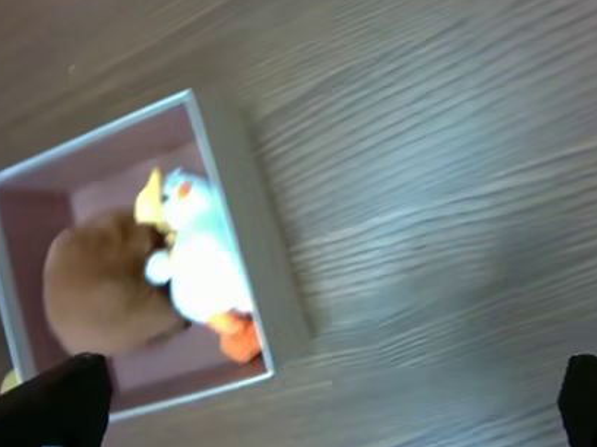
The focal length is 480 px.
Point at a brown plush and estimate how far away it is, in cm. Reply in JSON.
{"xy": [109, 311], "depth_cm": 34.4}
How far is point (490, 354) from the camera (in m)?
0.344
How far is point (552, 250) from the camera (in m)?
0.335
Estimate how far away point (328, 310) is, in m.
0.375
